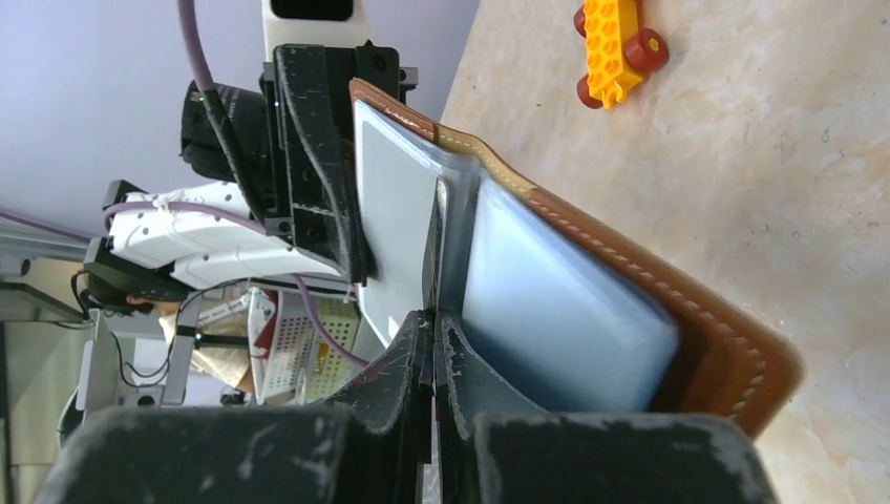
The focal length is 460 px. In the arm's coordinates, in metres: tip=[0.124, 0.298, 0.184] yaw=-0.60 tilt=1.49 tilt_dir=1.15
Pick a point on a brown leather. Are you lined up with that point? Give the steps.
Brown leather: at (734, 375)
Going straight down, the gripper lands at: (763, 373)
Offset right in the image ≈ 0.084 m (as if seen from straight overhead; perspective puts the point's pixel left of the landing spot)
Offset up in the image ≈ -0.037 m
Image right, in the arm's axes = (cos(yaw), sin(yaw)) = (cos(-0.60), sin(-0.60)) = (0.825, -0.565)
Image up, in the arm's axes = (-sin(yaw), cos(yaw)) = (0.565, 0.825)
Move = offset right * image right + offset up * image up = 0.084 * (0.825, -0.565) + (-0.037) * (0.565, 0.825) = (0.048, -0.078) m
New position = tip + move = (0.124, 0.298) + (0.048, -0.078) = (0.172, 0.220) m
Length of the move = sqrt(0.048^2 + (-0.078)^2) = 0.092 m
Lined up (within 0.02 m)? 0.092 >= 0.02, so no
